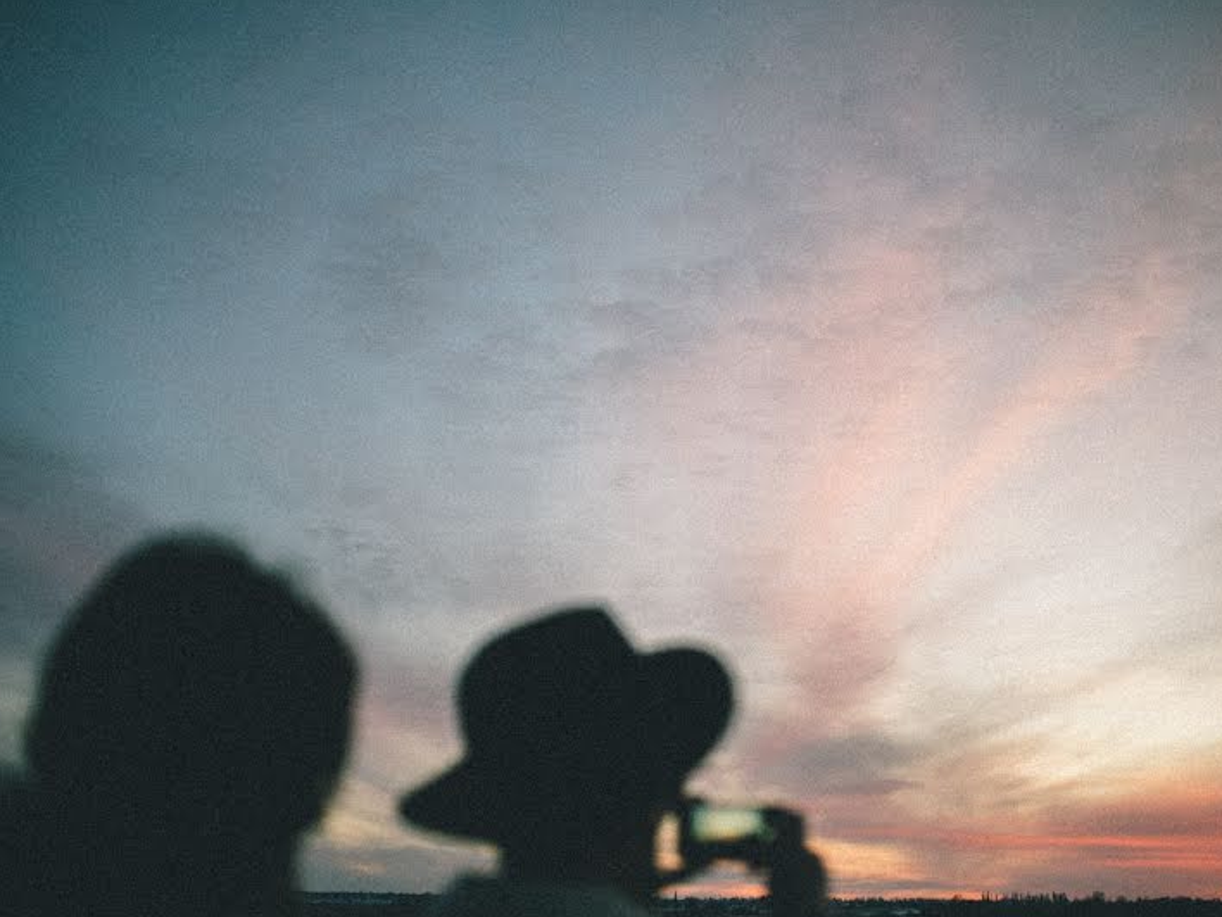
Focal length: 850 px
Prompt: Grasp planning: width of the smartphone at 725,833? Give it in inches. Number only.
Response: 2.4

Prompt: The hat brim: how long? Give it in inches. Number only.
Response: 14.2

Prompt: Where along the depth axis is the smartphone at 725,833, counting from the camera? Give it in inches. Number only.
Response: 38.2

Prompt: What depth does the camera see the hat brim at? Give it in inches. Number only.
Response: 34.8

